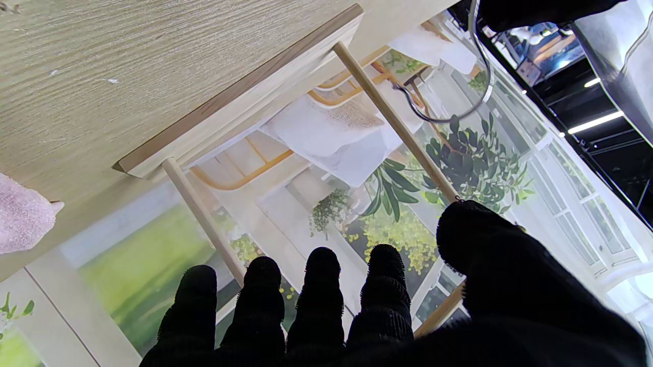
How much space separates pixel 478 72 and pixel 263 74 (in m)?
0.677

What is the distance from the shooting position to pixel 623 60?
109.2 centimetres

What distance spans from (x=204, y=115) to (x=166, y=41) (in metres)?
0.112

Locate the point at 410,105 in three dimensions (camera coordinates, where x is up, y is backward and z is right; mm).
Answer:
(189, -657, 224)

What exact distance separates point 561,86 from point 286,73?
18.460ft

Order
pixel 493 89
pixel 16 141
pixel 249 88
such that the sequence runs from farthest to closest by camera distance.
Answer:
pixel 493 89 > pixel 249 88 > pixel 16 141

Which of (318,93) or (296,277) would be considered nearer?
(296,277)

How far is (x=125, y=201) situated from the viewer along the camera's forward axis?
15.55 inches

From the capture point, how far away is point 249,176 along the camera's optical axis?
512 mm

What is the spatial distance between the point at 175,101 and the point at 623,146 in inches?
210.40

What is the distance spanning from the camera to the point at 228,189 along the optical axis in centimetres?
49.2

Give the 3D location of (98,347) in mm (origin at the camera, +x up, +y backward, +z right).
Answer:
(-217, -366, -290)

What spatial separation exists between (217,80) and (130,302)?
0.336 metres

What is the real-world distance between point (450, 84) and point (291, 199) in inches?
20.06

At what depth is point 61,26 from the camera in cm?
14.0

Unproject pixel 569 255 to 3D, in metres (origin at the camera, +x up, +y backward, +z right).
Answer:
(-0.183, -0.718, 0.662)

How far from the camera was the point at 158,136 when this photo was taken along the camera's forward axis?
29.4 cm

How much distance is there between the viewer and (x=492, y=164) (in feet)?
2.304

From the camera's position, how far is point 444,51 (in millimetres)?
719

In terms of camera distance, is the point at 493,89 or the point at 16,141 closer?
the point at 16,141

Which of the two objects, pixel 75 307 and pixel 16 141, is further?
pixel 75 307

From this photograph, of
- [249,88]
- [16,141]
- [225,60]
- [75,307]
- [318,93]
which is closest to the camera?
[16,141]

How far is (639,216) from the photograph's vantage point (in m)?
0.800
